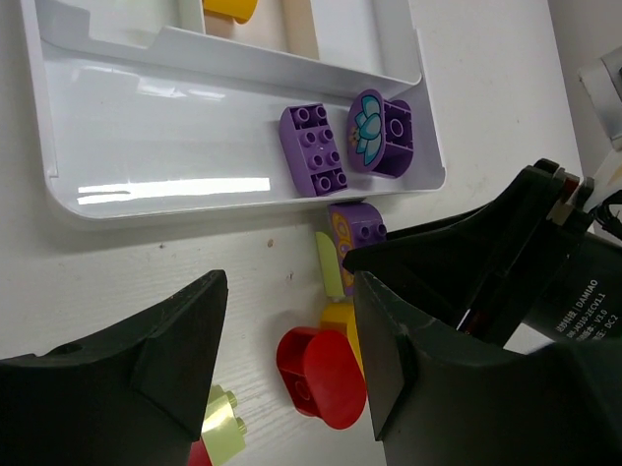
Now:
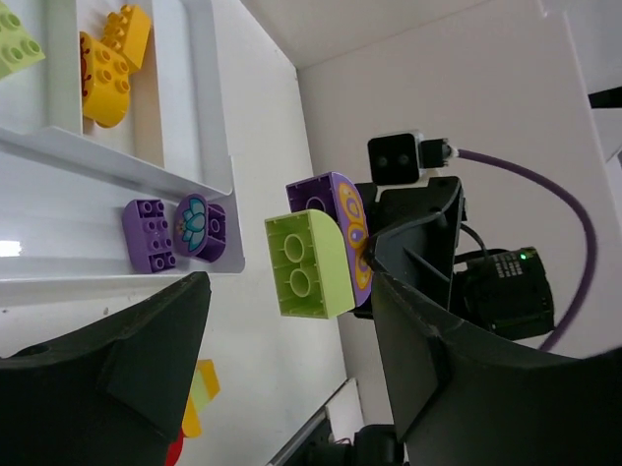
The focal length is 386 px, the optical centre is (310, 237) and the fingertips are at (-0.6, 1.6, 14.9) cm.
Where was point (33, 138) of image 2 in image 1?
[160, 50]
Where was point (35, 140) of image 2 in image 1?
[163, 53]
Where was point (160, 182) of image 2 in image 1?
[319, 80]
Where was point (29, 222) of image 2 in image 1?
[171, 149]
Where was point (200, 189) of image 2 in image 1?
[376, 82]
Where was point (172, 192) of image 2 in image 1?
[338, 92]
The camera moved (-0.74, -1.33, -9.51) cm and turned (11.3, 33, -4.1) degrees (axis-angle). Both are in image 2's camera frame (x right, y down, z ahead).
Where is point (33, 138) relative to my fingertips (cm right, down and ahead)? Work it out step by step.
Same point in image 1: (160, 50)
Lens distortion: small
With the camera's turn undone = (160, 50) rotated by (-11.3, -33, 4.1) degrees = (-160, 44)
Shift in x = -160 - 33 = -193 px
Pixels from centre = -160 - 310 = -470 px
Depth = (focal length · move right - pixels from centre · move ahead) / shift = (386 · (-0.74) - (-470) · (-9.51)) / (-193) = (-285.64 - 4469.7) / (-193) = -4755.34 / (-193) = 24.6 cm
Right of the camera ≈ -17.8 cm
Down from the camera ≈ -6.5 cm
Offset = (right, down, depth) - fingertips = (-17.8, -6.5, 24.6) - (-0.6, 1.6, 14.9) = (-17.2, -8.1, 9.7) cm
Would closing now pinch that exact spot? no
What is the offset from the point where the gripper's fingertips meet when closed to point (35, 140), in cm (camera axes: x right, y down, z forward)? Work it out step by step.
Same point in image 1: (163, 53)
Lens distortion: small
With the camera's turn undone = (163, 53) rotated by (-11.3, -33, 4.1) degrees = (-154, 49)
Shift in x = -154 - 35 = -189 px
Pixels from centre = -154 - 310 = -464 px
Depth = (focal length · move right - pixels from centre · move ahead) / shift = (386 · (-0.74) - (-464) · (-9.51)) / (-189) = (-285.64 - 4412.64) / (-189) = -4698.28 / (-189) = 24.9 cm
Right of the camera ≈ -17.9 cm
Down from the camera ≈ -6.4 cm
Offset = (right, down, depth) - fingertips = (-17.9, -6.4, 24.9) - (-0.6, 1.6, 14.9) = (-17.3, -8.0, 10.0) cm
Would closing now pinch that exact spot? no
